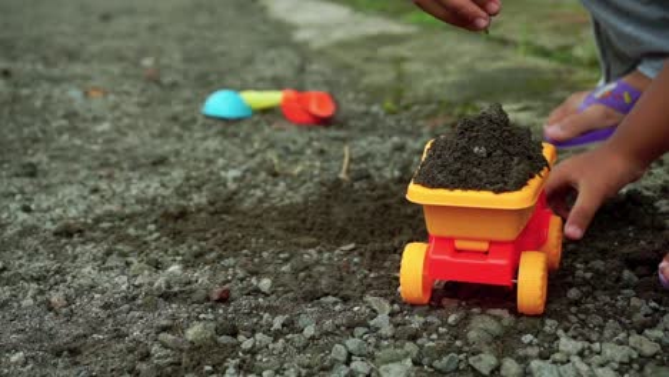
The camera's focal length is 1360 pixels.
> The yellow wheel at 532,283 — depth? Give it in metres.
About 1.164 metres.
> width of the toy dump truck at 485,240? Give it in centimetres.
Around 13.8 centimetres, I'd say.
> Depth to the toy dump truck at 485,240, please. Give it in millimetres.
It's 1183 millimetres away.
